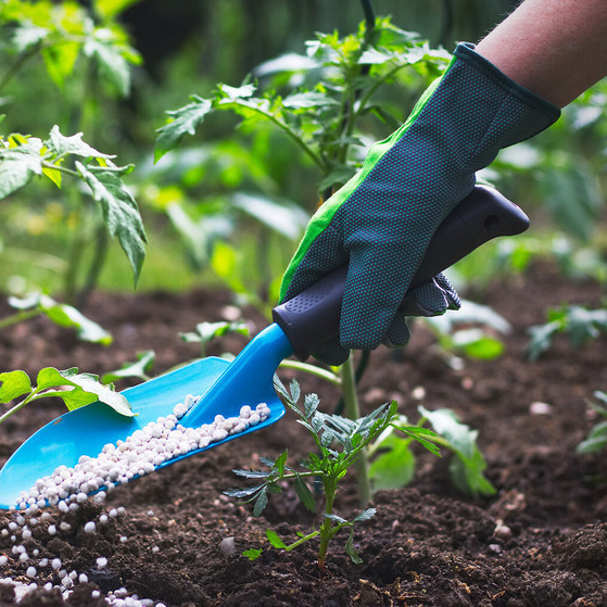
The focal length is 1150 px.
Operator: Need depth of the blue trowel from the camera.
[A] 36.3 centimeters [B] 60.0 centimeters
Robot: [B]
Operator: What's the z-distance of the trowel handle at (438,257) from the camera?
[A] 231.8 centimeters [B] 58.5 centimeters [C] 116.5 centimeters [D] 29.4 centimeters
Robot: [B]
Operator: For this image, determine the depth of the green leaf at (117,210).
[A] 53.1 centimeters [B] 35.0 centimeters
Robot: [A]
